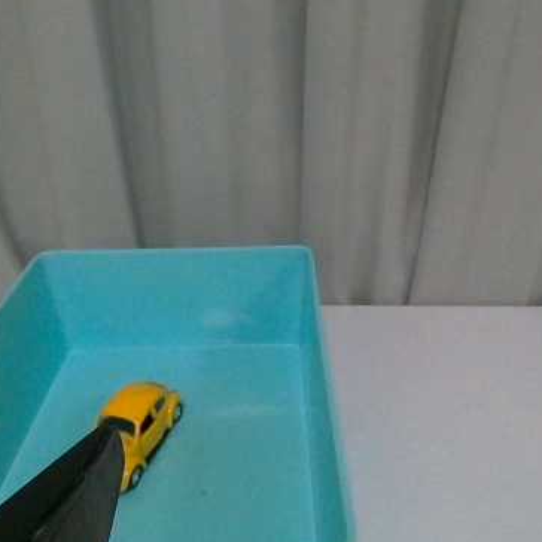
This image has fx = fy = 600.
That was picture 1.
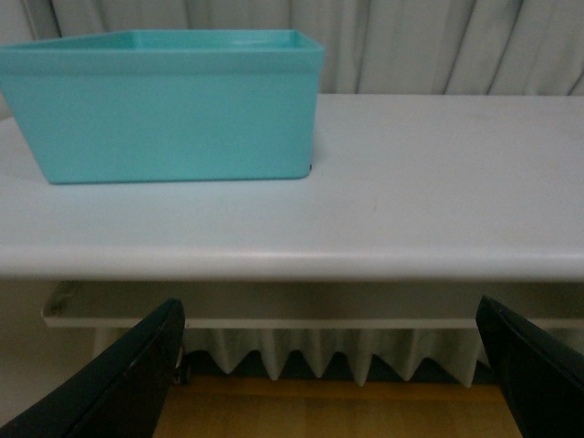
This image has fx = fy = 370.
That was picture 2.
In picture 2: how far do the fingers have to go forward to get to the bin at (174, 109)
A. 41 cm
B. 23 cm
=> B. 23 cm
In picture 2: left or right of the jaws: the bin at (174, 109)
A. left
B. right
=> A. left
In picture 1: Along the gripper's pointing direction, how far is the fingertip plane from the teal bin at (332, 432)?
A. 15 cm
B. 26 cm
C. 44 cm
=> A. 15 cm
